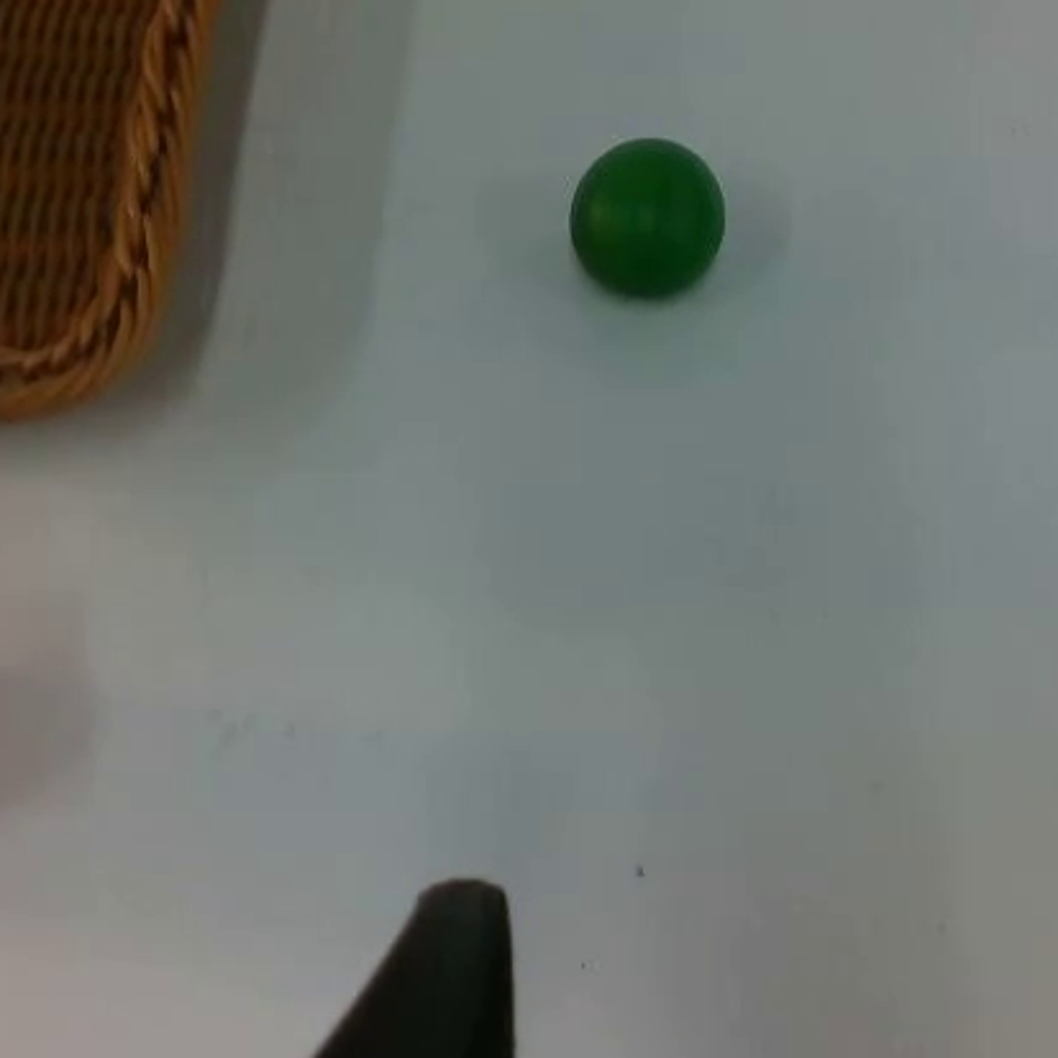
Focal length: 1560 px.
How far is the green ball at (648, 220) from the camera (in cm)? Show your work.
Real size ≈ 4.4 cm
Edge pixels: (648, 139), (648, 298)
Size in pixels = 298 - 139 = 159 px
Distance from the camera = focal length * real size / size in pixels = 1560 * 4.4 / 159 = 43.2 cm
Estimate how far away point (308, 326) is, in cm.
46.2
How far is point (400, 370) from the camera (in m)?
0.455
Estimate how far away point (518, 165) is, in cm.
48.5
